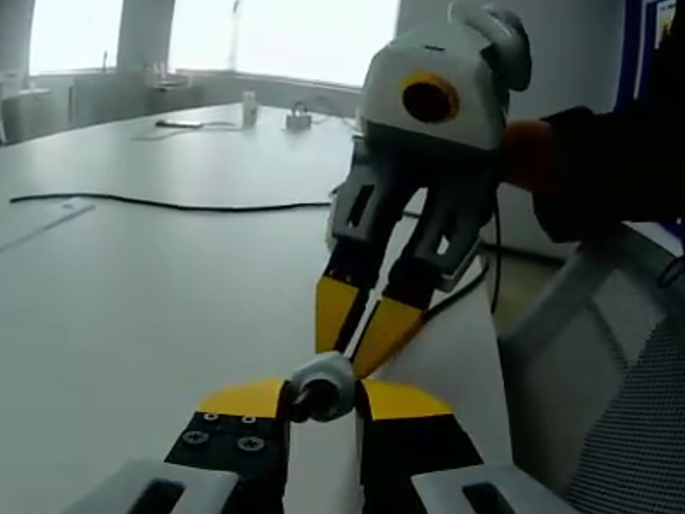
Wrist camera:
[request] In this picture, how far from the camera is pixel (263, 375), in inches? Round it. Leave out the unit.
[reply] 11
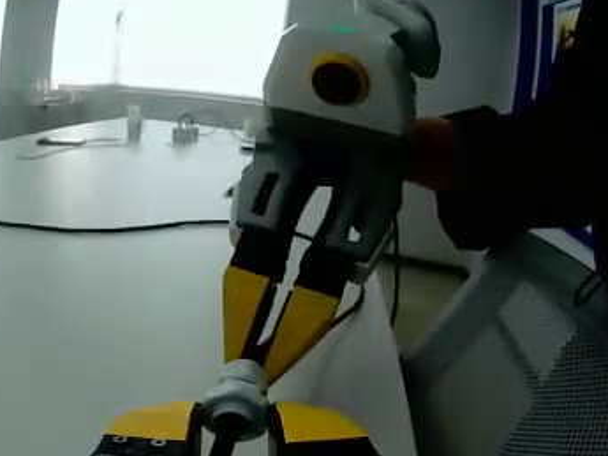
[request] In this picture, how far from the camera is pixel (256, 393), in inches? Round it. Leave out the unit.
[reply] 4
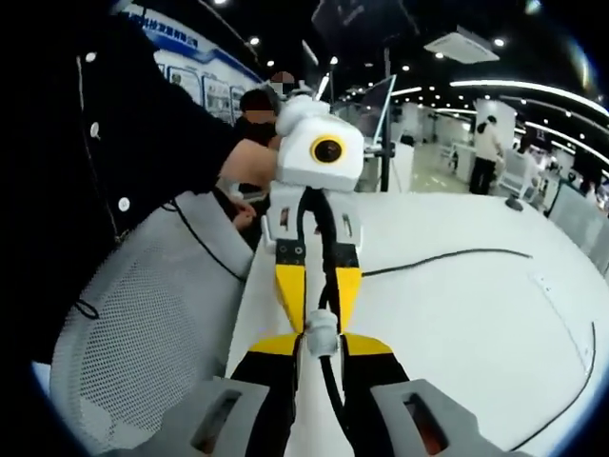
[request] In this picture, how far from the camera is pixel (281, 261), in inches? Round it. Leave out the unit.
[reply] 6
